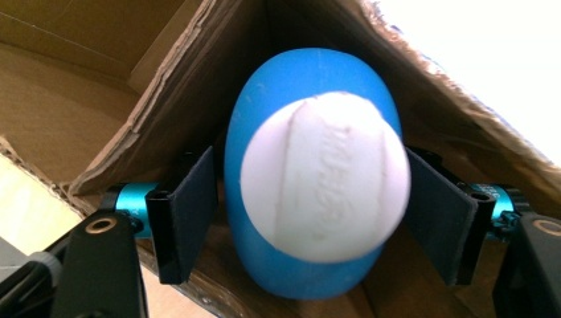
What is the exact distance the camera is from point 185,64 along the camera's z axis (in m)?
0.087

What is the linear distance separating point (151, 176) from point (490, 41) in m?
0.268

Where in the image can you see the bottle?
(298,86)

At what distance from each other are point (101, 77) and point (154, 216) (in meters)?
0.181

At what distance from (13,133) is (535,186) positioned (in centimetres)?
15.4

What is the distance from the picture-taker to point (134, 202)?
7.3 centimetres

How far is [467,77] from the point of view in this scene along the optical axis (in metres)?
0.233

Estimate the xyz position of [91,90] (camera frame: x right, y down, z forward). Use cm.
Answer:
(-11.3, -4.1, 17.1)

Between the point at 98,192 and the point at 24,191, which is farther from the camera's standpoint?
the point at 24,191

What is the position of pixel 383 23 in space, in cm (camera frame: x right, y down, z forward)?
(2.7, -3.6, 7.6)

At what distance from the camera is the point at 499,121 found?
7.5 centimetres

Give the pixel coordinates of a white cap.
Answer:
(324, 175)

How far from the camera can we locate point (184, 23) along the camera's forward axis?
0.238 metres

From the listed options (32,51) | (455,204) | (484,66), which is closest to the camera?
(455,204)

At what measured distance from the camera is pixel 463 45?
23.0 centimetres

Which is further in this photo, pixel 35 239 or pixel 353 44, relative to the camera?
pixel 35 239

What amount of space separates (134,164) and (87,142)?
0.036 meters

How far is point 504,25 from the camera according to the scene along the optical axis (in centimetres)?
22.7

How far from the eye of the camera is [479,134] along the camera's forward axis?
8.2 centimetres
